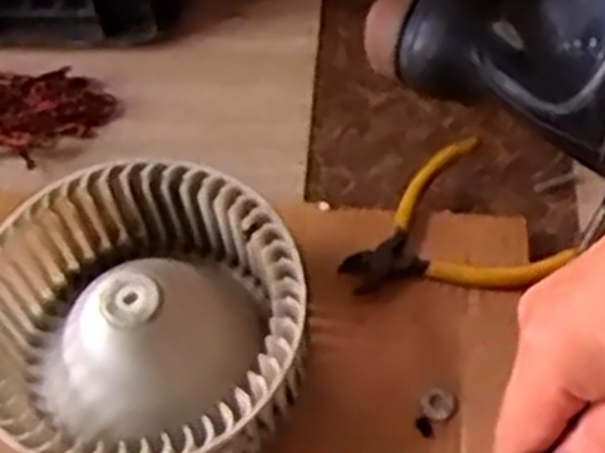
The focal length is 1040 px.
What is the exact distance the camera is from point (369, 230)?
0.537 m

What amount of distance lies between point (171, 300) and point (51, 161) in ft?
0.651

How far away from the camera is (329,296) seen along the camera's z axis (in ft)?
1.688

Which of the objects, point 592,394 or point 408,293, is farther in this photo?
point 408,293

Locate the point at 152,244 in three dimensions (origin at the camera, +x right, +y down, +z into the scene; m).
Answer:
(-0.076, 0.009, 0.538)

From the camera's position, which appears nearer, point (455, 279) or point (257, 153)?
point (455, 279)

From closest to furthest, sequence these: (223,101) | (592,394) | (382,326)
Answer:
(592,394), (382,326), (223,101)

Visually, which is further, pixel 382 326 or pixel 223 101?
pixel 223 101

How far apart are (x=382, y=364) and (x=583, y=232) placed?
13.7 cm

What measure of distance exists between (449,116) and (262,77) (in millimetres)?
121

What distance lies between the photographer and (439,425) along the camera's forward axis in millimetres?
483

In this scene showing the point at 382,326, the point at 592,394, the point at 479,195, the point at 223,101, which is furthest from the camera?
the point at 223,101

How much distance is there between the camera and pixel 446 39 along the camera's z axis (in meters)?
0.563

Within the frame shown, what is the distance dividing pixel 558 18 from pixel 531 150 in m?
0.077

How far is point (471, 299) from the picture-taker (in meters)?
0.517

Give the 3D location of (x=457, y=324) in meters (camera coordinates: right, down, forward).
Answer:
(0.077, 0.049, 0.512)

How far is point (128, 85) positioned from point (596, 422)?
38.6 cm

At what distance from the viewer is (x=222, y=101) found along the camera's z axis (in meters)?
0.636

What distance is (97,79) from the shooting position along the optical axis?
0.644m

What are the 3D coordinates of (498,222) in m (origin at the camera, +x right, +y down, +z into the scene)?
(0.103, -0.002, 0.539)

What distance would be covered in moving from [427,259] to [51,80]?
26.2cm

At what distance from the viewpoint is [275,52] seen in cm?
65.5

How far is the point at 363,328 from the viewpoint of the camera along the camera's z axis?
509 mm
